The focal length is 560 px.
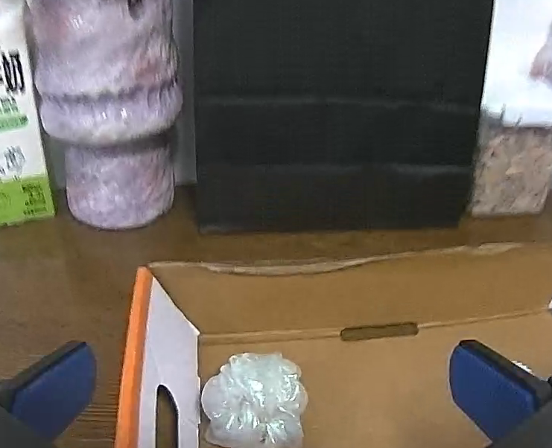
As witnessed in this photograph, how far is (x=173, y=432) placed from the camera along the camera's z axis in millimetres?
288

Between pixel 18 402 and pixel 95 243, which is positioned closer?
pixel 18 402

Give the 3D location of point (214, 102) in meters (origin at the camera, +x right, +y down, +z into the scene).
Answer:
(-0.052, -0.103, 0.461)

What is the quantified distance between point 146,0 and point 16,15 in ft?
0.417

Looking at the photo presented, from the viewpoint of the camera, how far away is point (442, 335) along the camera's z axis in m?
0.398

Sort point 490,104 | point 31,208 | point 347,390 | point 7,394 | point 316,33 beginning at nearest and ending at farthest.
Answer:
point 7,394 → point 347,390 → point 316,33 → point 490,104 → point 31,208

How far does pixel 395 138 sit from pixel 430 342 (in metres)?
0.189

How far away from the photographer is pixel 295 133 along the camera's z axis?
18.93 inches

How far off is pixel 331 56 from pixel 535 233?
0.274 meters

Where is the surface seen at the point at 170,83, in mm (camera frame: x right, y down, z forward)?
(-94, -124, 475)

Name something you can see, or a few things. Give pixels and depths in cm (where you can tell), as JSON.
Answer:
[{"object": "milk carton", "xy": [3, 104], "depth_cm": 46.0}, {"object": "black paper bag", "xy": [341, 46], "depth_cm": 44.4}, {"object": "open cardboard box", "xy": [374, 292], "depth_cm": 38.4}, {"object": "crumpled clear plastic wad", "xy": [255, 405]}, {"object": "flower vase", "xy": [111, 98], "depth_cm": 43.8}]

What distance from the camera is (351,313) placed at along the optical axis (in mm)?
393

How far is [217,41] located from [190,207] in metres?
0.181

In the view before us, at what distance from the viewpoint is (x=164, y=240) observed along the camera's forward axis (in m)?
0.507

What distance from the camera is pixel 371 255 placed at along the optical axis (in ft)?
1.627

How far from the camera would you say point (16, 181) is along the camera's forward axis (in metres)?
0.500

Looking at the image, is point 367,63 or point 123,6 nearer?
point 123,6

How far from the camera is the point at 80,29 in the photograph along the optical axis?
403 mm
